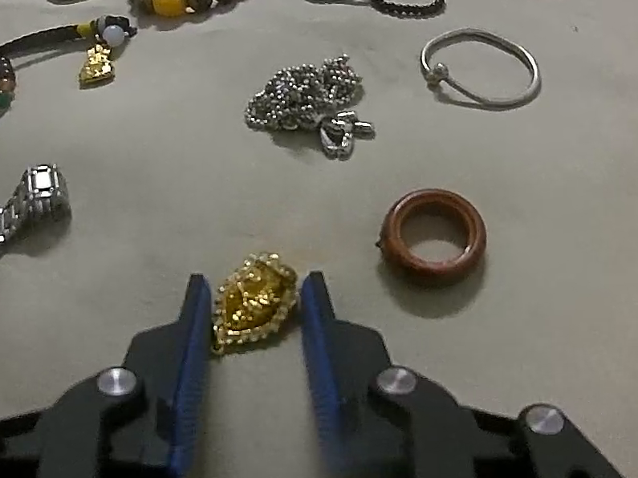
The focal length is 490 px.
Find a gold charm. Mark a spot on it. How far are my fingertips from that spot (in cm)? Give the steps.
Where the fingertips would meet: pixel (259, 307), depth ≈ 12.9 cm
Gold charm: pixel (256, 298), depth ≈ 12.2 cm
Forward = object depth − fingertip depth = 12.2 − 12.9 = -0.7 cm
Right of the fingertips ≈ -0.1 cm
Down from the fingertips ≈ -0.4 cm
Distance = √(forward² + right² + down²) = √((-0.7)² + (-0.1)² + (-0.4)²) = 0.8 cm
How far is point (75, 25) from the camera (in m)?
0.22
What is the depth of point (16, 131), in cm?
18.6
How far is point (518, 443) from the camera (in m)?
0.06
